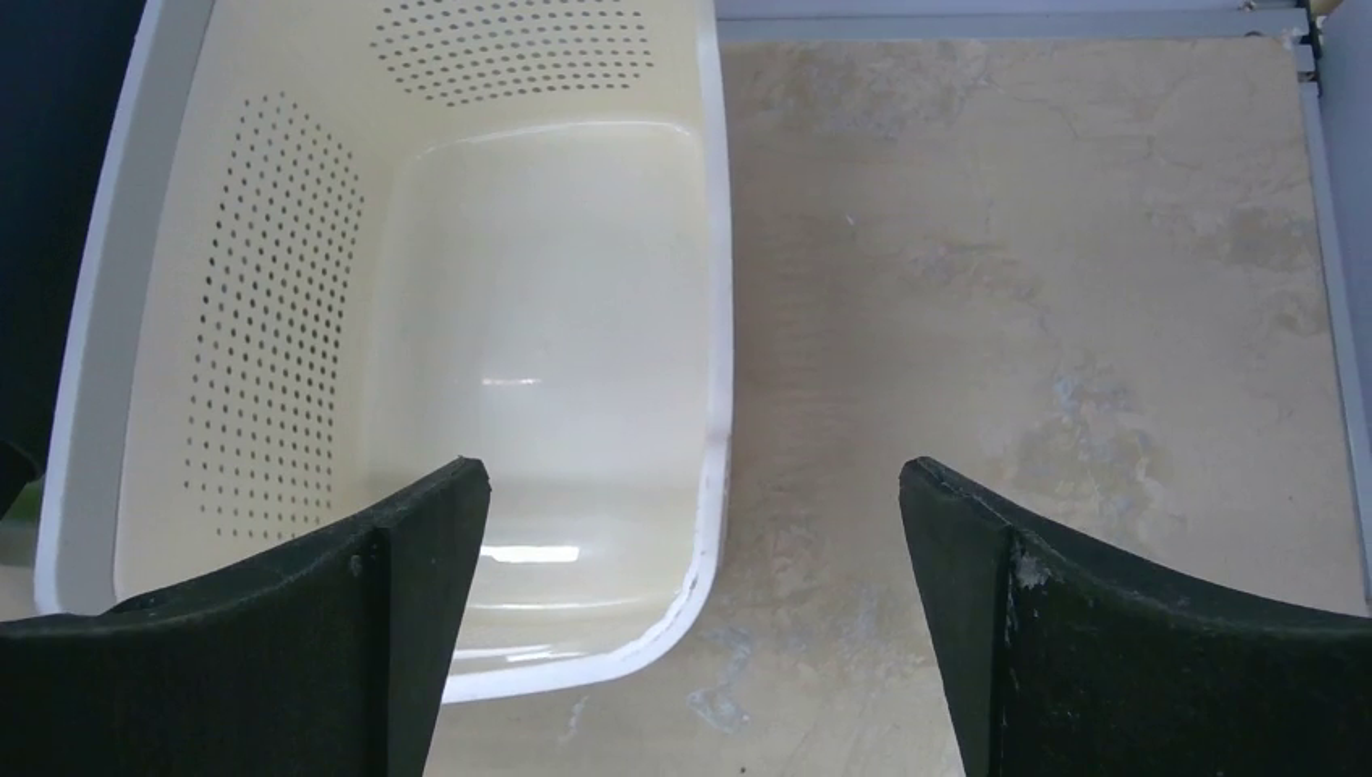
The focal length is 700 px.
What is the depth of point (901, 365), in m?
0.441
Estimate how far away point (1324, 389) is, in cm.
40.8
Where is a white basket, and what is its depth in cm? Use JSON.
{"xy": [402, 287], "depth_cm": 49.7}
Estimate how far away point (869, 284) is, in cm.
45.7
